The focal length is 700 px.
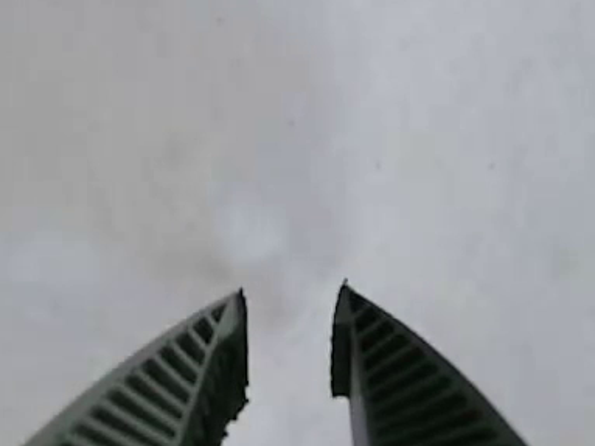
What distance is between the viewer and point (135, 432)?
0.310 ft

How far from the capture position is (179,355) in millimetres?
109

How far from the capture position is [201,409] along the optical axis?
0.334 ft

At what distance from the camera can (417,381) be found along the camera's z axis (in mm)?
105

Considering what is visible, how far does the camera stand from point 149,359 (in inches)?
4.22

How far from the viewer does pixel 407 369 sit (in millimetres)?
107

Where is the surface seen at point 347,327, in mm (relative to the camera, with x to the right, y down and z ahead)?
(8, 17, 118)

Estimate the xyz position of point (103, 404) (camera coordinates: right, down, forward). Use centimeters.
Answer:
(-2.7, 2.5, 9.8)

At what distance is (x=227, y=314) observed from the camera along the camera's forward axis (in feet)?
0.394

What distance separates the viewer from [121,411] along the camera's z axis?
3.83 inches

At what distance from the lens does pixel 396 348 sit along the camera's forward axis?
0.112 m
